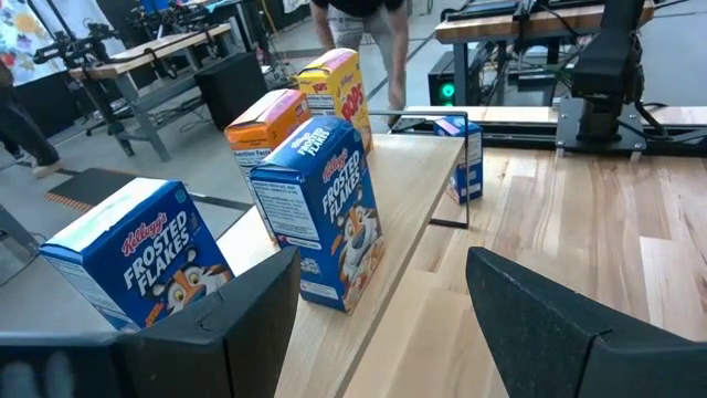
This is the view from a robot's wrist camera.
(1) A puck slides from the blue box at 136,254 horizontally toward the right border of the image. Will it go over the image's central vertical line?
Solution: yes
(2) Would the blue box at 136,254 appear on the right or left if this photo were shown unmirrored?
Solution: left
